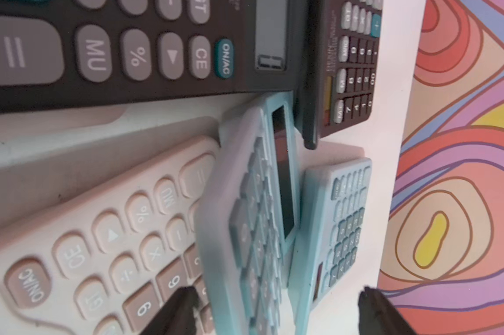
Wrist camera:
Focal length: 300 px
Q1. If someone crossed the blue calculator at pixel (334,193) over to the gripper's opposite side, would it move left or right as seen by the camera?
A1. Left

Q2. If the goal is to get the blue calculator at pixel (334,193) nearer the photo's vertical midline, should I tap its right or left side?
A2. Right

